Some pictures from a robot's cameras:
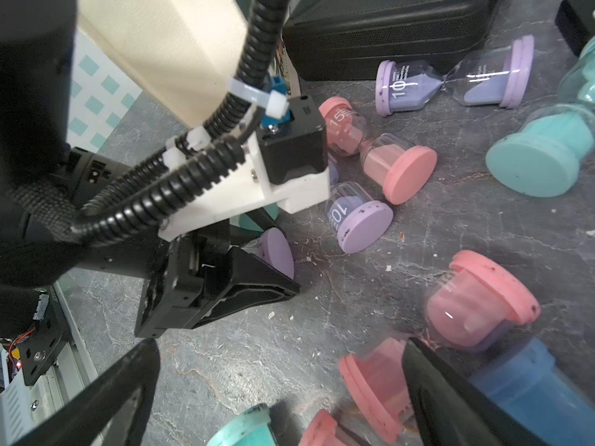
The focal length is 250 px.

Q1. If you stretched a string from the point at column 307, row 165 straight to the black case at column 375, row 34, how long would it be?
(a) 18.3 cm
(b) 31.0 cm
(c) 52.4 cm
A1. (a) 18.3 cm

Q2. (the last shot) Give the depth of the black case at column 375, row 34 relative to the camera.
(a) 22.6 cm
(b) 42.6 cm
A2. (a) 22.6 cm

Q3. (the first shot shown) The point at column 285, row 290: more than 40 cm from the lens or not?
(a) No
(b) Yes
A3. (a) No

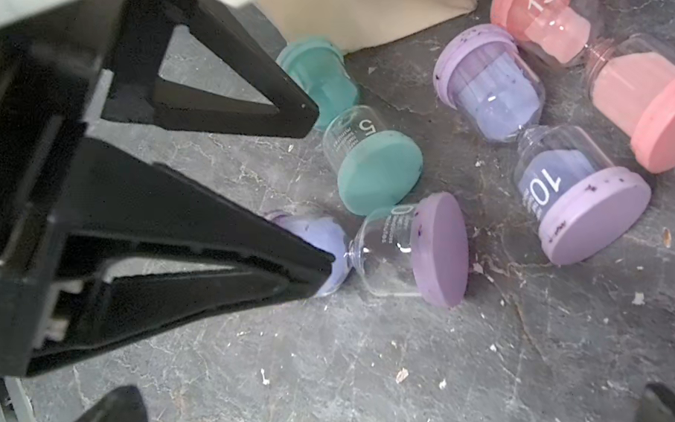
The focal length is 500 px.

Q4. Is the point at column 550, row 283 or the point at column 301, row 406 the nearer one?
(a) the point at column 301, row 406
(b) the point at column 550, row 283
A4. (b) the point at column 550, row 283

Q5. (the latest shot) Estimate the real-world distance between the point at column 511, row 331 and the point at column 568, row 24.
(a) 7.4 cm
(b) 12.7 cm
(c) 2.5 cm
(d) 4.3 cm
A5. (b) 12.7 cm

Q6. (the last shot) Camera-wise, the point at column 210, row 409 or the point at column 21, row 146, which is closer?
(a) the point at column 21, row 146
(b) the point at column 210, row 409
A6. (a) the point at column 21, row 146

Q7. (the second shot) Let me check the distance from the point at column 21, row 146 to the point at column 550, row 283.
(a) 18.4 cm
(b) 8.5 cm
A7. (a) 18.4 cm

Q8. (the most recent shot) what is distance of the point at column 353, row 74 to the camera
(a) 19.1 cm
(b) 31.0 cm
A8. (b) 31.0 cm

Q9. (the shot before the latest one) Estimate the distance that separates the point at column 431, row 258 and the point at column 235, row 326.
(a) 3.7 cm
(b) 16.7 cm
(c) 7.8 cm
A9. (b) 16.7 cm

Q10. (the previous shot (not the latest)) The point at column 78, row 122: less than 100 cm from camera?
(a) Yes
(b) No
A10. (a) Yes

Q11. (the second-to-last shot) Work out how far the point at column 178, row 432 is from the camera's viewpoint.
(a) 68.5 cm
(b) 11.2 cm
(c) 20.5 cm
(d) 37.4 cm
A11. (c) 20.5 cm

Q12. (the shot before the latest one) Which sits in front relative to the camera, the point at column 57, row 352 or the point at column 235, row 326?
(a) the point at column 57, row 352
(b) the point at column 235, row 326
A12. (b) the point at column 235, row 326

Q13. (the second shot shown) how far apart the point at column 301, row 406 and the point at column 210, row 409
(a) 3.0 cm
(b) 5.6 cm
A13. (b) 5.6 cm

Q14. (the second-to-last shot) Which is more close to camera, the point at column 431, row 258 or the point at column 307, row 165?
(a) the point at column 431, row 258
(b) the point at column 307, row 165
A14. (b) the point at column 307, row 165

